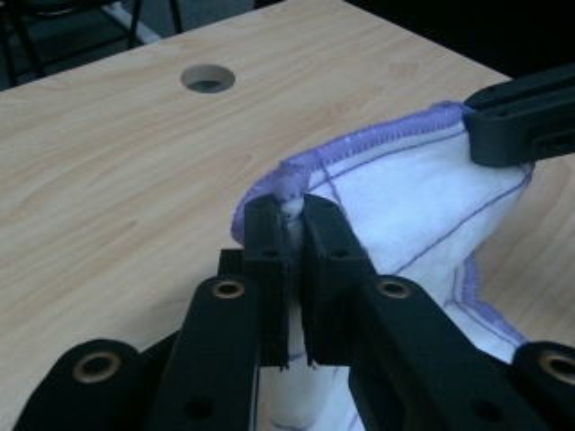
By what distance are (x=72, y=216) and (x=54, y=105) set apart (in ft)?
0.414

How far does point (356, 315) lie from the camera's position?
2.90 inches

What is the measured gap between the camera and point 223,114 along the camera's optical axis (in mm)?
321

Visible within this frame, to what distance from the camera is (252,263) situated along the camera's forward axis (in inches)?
3.02

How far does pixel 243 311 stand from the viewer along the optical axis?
2.57 inches

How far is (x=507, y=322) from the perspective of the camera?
0.223m

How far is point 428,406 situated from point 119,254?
0.208 meters

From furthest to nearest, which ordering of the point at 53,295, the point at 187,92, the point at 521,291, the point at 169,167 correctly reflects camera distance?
the point at 187,92, the point at 169,167, the point at 521,291, the point at 53,295

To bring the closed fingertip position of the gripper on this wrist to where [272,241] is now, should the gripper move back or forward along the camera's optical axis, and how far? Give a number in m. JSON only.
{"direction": "back", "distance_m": 0.031}

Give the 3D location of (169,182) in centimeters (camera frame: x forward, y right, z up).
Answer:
(26.4, -8.2, 2.3)

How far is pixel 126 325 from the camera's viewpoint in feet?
0.641

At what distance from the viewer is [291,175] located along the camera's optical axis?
0.331 feet

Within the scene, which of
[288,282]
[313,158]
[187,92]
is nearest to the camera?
[288,282]

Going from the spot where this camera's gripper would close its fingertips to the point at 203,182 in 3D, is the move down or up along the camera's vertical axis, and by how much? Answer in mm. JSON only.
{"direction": "up", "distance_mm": 31}

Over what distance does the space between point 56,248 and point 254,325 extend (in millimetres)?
204

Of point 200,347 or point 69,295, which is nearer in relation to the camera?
point 200,347

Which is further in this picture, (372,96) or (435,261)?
(372,96)

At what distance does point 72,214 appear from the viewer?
23.6cm

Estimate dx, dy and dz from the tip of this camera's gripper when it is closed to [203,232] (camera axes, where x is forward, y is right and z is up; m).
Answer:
(0.126, -0.051, -0.003)

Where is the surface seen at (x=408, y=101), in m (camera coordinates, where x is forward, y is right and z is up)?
(0.366, 0.109, 0.104)

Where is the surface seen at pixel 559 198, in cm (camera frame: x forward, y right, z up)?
(30.4, 19.8, 1.3)

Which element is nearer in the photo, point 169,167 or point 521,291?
point 521,291

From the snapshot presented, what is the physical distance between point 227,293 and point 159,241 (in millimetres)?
174

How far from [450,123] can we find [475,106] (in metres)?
0.015

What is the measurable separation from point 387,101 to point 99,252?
0.275 metres

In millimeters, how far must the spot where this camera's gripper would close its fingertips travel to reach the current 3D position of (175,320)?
115

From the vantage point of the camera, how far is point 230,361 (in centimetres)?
5.5
